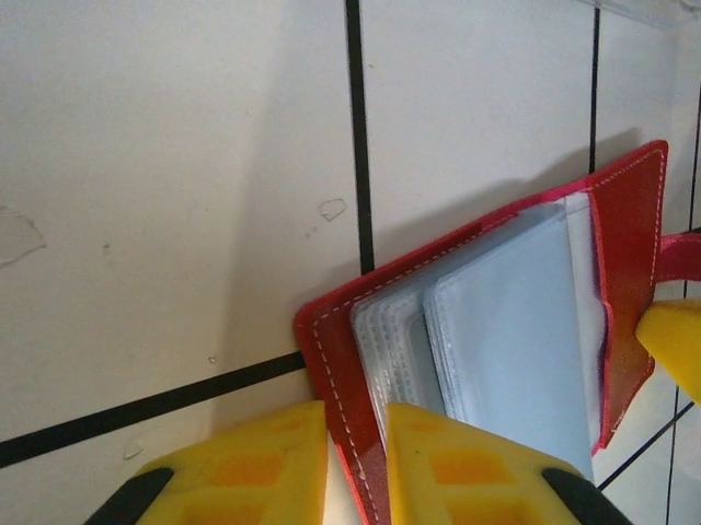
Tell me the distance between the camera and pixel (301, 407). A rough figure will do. 85 mm.
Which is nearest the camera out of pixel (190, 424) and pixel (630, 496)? Pixel (190, 424).
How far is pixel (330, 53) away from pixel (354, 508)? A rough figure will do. 101 mm.
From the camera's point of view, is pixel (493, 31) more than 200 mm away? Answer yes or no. No.
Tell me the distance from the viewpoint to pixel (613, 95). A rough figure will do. 152 mm.
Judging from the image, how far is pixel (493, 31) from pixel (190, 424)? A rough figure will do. 117 mm.
